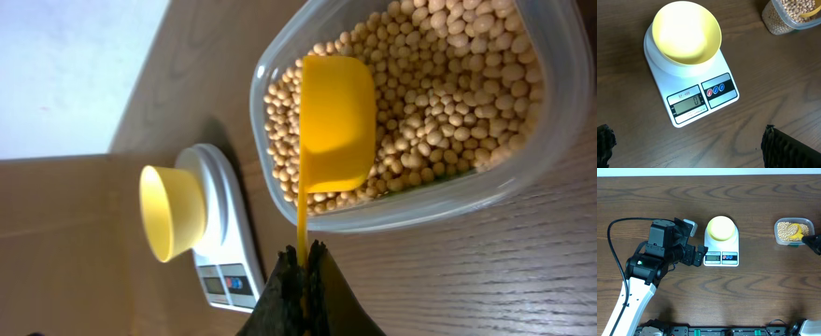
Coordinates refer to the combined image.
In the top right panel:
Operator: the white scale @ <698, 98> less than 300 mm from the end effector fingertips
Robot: yes
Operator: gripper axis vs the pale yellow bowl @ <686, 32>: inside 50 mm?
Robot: yes
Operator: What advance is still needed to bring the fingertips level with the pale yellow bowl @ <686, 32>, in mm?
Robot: 243
